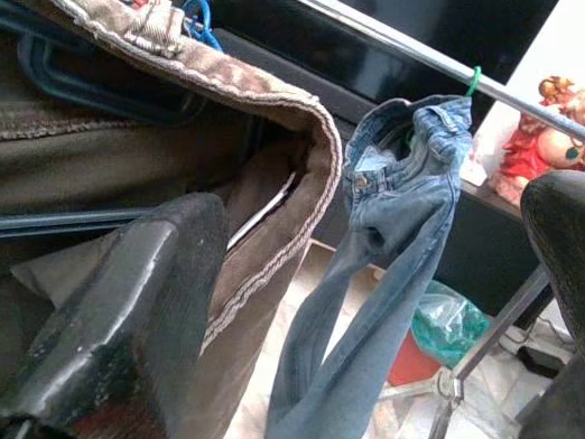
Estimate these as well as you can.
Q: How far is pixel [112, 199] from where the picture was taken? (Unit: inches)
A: Maybe 5.7 inches.
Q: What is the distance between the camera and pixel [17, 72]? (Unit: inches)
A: 4.7 inches.
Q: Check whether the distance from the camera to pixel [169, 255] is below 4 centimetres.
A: no
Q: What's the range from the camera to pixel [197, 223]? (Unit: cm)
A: Roughly 8.4 centimetres from the viewpoint.
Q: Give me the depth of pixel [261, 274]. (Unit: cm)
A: Depth: 11.7 centimetres.
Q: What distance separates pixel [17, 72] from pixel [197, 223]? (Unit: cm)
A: It's about 7.8 centimetres.
